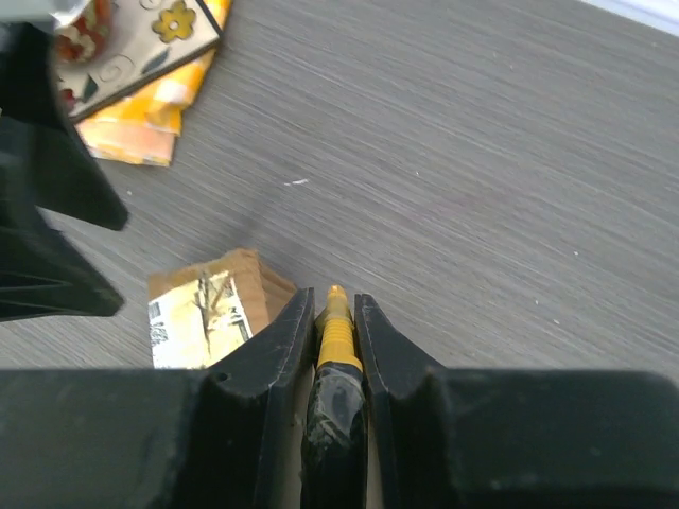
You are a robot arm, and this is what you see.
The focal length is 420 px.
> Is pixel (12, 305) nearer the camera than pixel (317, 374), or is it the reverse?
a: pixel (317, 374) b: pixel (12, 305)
a
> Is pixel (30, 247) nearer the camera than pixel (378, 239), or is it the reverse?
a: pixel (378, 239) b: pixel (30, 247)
b
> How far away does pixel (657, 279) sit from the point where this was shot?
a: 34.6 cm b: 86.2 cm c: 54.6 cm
a
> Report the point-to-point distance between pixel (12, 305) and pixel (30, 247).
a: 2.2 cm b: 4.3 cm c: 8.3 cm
b
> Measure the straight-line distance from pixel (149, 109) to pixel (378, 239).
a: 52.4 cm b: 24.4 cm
b
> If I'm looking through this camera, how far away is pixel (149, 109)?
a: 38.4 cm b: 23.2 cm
a
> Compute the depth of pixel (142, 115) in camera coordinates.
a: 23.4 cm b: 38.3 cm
b
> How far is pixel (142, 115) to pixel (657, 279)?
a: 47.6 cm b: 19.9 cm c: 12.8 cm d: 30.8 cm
a
